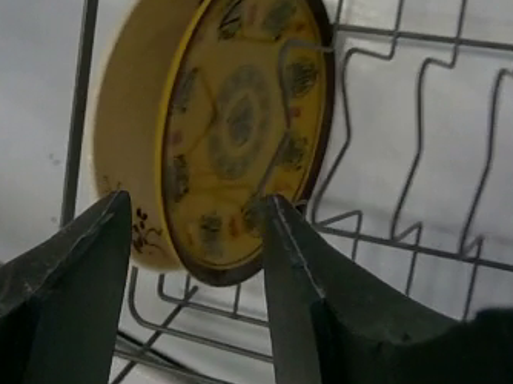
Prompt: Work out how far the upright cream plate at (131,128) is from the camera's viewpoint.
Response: approximately 22.4 cm

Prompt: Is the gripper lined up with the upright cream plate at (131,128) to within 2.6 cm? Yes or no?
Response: no

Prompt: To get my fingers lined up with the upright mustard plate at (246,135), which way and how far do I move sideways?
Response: 1.8 cm right

